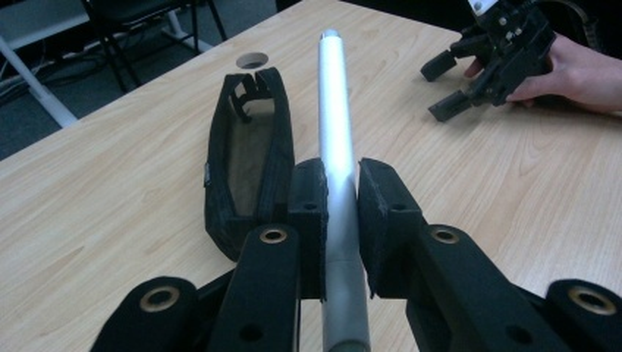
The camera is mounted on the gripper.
Query: Find the open black fabric case and give the pixel.
Result: (244, 154)
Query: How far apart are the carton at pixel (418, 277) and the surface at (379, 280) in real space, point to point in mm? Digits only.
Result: Carton not visible
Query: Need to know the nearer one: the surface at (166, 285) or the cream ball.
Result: Not visible
